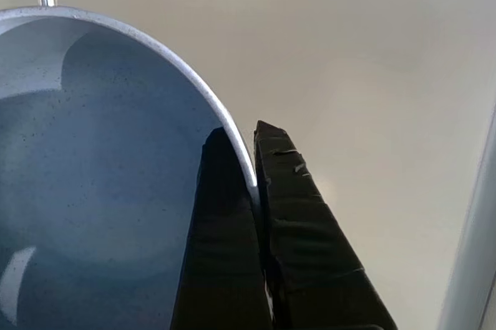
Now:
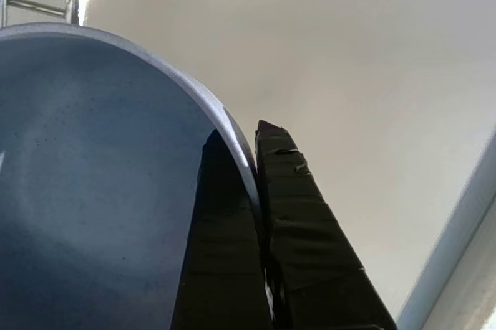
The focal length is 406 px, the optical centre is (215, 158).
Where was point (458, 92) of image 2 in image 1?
[455, 63]
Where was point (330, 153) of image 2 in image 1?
[339, 145]
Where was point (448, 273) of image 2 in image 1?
[487, 256]
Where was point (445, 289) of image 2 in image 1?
[488, 274]
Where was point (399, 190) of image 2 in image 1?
[416, 173]
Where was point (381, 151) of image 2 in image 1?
[389, 136]
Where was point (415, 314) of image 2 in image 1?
[461, 304]
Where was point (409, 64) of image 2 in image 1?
[399, 44]
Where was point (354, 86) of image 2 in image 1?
[348, 75]
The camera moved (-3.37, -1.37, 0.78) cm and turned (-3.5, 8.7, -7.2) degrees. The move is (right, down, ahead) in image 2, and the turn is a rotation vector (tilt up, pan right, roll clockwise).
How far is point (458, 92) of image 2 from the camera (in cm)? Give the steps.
In image 1: (455, 63)
Lens distortion: small
Without the rotation = (455, 63) rotated by (3.5, -8.7, 7.2) degrees = (391, 70)
Disparity in x = 391 - 458 = -67 px
Pixels from centre = 391 - 215 = 176 px
Depth = (focal length * move right - pixels from centre * move ahead) / disparity = (406 * (-3.37) - 176 * 0.78) / (-67) = (-1368.22 - 137.28) / (-67) = -1505.5 / (-67) = 22.5 cm
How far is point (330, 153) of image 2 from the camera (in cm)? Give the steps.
In image 1: (339, 145)
Lens distortion: small
Without the rotation = (339, 145) rotated by (3.5, -8.7, 7.2) degrees = (277, 132)
Disparity in x = 277 - 330 = -53 px
Pixels from centre = 277 - 215 = 62 px
Depth = (focal length * move right - pixels from centre * move ahead) / disparity = (406 * (-3.37) - 62 * 0.78) / (-53) = (-1368.22 - 48.36) / (-53) = -1416.58 / (-53) = 26.7 cm
